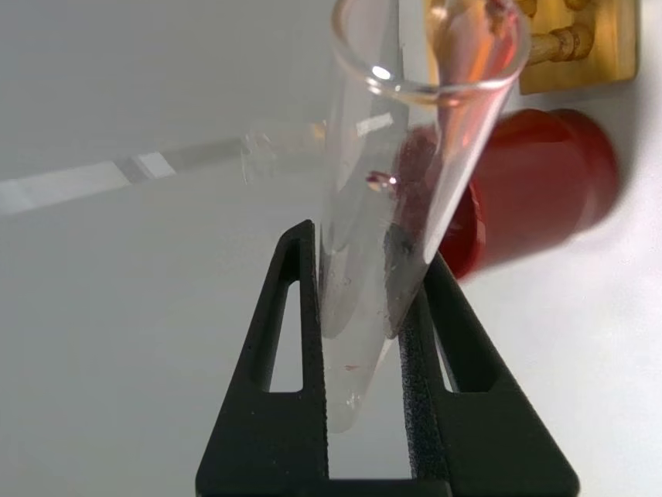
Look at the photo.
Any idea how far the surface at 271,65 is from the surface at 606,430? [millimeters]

357 mm

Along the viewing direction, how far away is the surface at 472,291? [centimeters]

44.2 cm

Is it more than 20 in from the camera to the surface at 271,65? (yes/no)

no

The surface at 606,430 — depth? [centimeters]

33.4 cm

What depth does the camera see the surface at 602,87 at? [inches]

10.2 in

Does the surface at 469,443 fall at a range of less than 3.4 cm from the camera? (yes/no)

no

